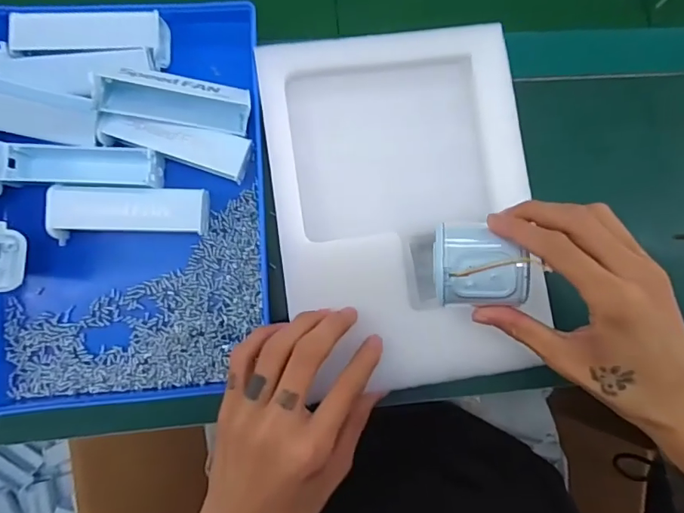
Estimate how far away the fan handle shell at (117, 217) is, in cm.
34.6
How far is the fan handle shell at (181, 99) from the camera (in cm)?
33.8
